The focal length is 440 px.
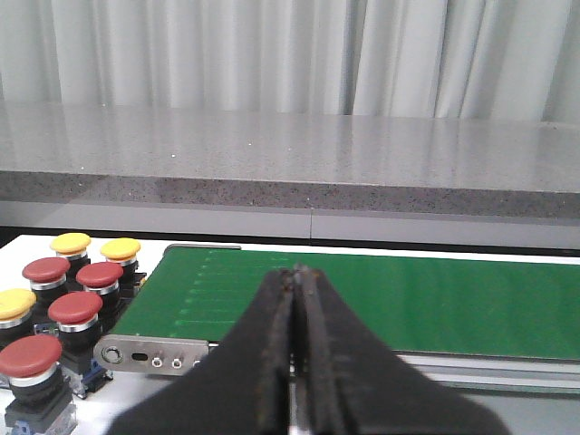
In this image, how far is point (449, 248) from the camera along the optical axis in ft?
2.111

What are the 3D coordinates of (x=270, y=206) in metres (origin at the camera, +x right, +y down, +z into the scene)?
(-0.028, 0.012, 0.620)

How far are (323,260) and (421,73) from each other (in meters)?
0.748

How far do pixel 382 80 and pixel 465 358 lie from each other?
850 mm

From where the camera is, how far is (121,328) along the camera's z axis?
32.8cm

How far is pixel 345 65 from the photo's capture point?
3.460 ft

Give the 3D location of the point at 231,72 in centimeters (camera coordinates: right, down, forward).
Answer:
(-13.9, -29.3, 104.1)

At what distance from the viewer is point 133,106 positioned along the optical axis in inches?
42.22

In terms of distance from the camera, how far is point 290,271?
0.392 feet

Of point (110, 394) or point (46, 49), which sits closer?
point (110, 394)

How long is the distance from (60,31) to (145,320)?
91.4 cm

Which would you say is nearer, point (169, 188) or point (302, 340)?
point (302, 340)

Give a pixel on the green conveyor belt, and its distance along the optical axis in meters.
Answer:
(381, 304), 0.377 meters

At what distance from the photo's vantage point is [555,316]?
36.7cm

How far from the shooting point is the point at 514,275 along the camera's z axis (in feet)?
1.427

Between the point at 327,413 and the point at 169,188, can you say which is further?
the point at 169,188

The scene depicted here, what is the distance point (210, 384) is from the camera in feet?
0.217

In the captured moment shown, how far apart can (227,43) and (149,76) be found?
20.3 centimetres
